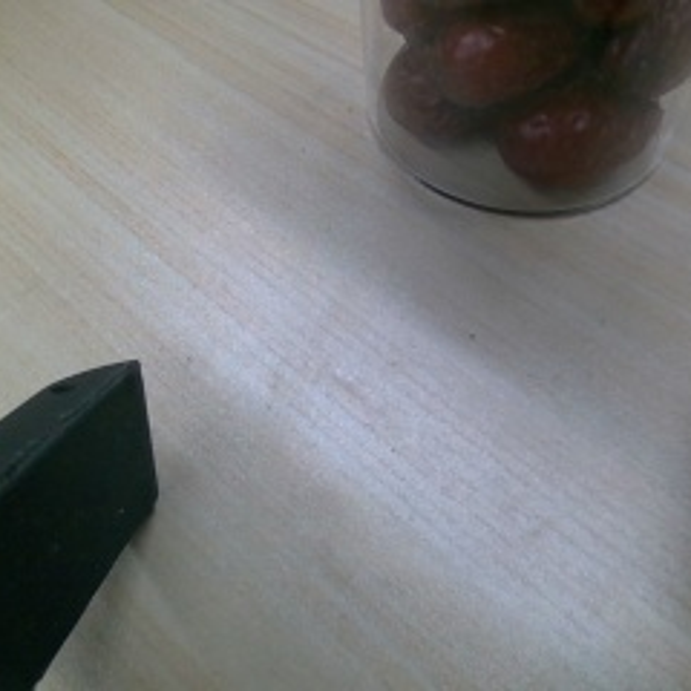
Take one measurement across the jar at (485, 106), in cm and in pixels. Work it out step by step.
True size ≈ 5.6 cm
Edge pixels: (372, 106), (683, 106)
Size in pixels = 683 - 372 = 311 px
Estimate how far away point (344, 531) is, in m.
0.094
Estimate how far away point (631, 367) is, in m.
0.107
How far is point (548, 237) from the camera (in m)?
0.119
